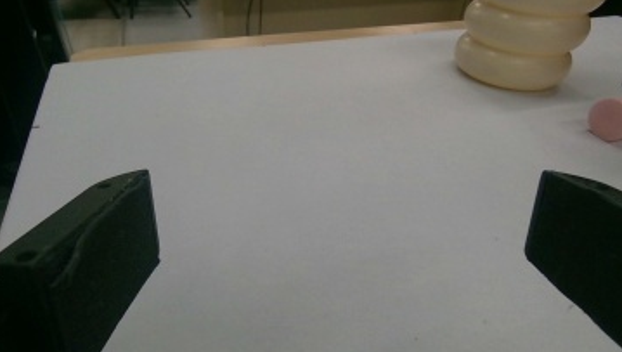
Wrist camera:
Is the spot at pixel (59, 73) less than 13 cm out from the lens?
Nope.
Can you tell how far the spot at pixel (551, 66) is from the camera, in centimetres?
Roughly 33.1 cm.
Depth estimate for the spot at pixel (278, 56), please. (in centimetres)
Roughly 38.4 cm.
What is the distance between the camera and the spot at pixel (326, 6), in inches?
Roughly 60.4 in.
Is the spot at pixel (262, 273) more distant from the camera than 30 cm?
Nope.
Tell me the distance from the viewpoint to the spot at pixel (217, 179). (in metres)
Roughly 0.218 m.
